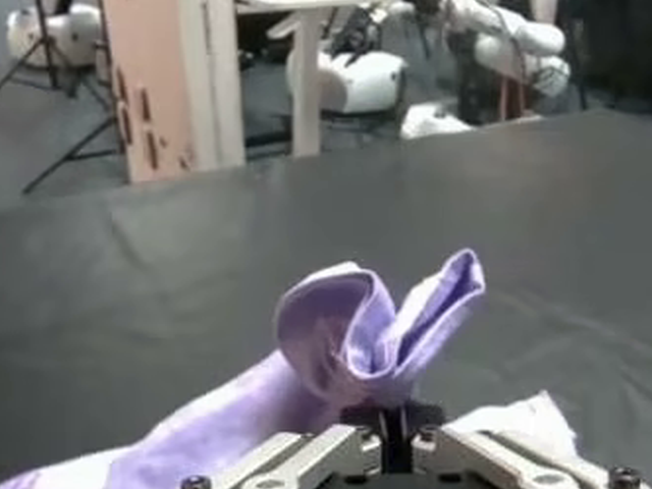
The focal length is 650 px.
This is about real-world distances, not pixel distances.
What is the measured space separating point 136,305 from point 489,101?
6.838 feet

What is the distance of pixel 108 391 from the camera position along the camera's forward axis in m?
0.40

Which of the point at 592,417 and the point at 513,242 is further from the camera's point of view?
the point at 513,242

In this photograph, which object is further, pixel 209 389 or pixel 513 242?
pixel 513 242

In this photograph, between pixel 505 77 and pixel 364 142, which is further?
pixel 364 142

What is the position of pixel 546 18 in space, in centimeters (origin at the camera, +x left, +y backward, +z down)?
(-67.4, -193.6, -68.5)

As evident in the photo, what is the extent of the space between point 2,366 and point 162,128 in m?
1.23

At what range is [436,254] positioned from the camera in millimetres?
541

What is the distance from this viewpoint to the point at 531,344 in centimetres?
44.5

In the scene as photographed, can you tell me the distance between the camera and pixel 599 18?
290.5cm

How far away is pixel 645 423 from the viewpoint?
0.38 metres

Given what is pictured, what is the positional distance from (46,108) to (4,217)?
2785 millimetres

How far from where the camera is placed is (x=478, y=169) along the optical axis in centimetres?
69.0

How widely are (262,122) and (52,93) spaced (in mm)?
1110

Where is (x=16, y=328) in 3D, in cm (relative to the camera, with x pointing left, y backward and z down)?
(20.7, -44.4, 5.7)

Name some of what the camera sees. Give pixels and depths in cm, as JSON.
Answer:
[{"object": "T-shirt", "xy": [364, 334], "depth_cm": 23.4}]

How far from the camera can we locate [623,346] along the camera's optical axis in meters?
0.44

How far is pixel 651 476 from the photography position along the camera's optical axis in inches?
13.64
